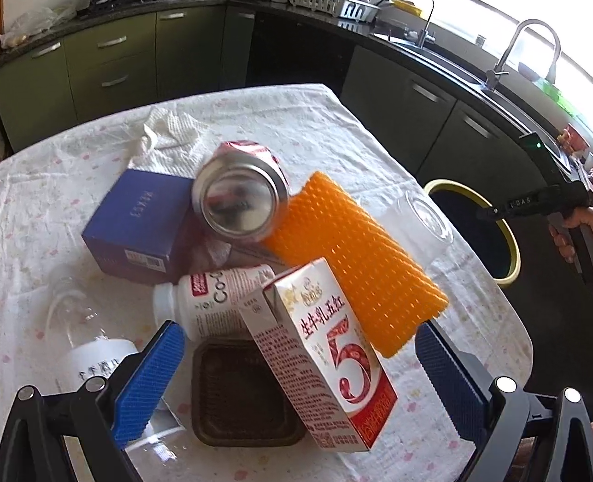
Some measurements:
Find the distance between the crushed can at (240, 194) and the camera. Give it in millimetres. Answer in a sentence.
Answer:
That's 174 millimeters.
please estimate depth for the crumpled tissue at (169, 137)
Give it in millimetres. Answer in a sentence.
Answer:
The camera is 321 millimeters from the crumpled tissue at (169, 137).
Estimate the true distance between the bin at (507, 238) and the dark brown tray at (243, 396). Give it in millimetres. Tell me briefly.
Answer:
537 millimeters
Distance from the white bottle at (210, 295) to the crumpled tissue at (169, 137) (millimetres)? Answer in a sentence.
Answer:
That's roughly 247 millimeters.
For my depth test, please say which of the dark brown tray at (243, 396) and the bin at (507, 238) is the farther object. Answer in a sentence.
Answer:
I think the bin.
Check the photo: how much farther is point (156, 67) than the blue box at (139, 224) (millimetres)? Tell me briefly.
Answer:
Around 946 millimeters deeper.
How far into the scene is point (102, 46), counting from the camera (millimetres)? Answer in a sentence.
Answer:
It's roughly 838 millimeters from the lens.
